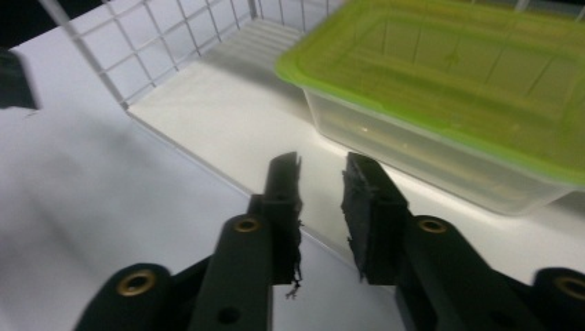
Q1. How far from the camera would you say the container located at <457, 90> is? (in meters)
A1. 0.199 m.

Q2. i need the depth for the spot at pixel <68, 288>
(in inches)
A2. 6.3 in.

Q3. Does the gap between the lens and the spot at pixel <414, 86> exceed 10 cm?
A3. Yes.

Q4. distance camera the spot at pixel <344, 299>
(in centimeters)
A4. 14.4 cm.

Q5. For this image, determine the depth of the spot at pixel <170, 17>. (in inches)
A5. 13.5 in.

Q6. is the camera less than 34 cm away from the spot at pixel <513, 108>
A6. Yes.

